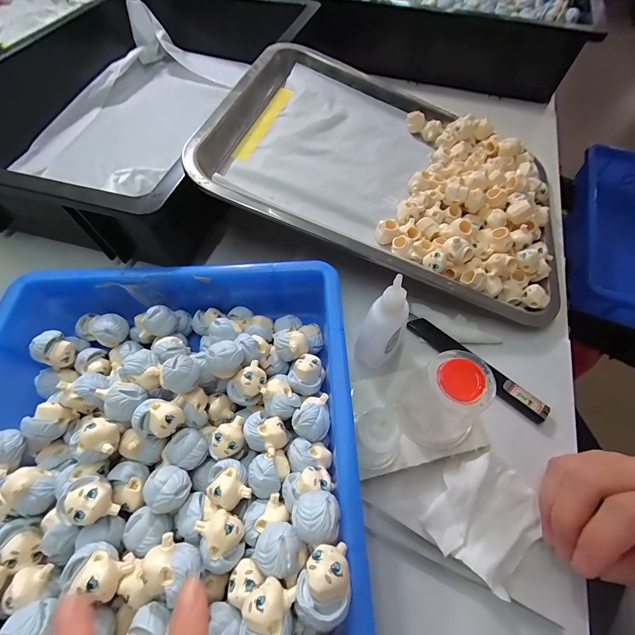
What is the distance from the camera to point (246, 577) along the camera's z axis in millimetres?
161

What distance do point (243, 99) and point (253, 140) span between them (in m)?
0.041

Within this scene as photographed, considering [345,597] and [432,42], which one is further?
[432,42]

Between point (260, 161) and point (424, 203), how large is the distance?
6.27 inches

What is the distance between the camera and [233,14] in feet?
1.539

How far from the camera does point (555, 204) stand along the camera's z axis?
37.0cm

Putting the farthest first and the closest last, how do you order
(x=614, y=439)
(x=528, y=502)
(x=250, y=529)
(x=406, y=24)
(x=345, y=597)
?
1. (x=614, y=439)
2. (x=406, y=24)
3. (x=528, y=502)
4. (x=250, y=529)
5. (x=345, y=597)

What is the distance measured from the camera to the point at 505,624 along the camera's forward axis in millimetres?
190

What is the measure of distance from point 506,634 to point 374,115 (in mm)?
466

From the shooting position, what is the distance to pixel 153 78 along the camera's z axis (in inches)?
20.49

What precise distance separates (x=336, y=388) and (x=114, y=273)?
0.618 ft

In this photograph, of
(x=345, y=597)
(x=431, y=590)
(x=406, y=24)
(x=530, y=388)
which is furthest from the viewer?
(x=406, y=24)

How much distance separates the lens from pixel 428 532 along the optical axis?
208mm

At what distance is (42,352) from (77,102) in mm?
423

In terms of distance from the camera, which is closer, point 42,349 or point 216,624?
point 216,624

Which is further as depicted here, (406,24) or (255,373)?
(406,24)

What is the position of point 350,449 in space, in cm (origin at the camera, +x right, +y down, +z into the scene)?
(1.9, 7.5, 18.3)

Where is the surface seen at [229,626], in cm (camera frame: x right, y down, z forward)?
(-4.2, 14.9, 15.5)

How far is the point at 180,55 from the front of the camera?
1.685 ft

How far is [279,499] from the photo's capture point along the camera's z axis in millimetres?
186

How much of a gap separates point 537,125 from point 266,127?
17.73 inches

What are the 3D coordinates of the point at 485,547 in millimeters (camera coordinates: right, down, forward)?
(106, 145, 202)

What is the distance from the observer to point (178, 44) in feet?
1.693
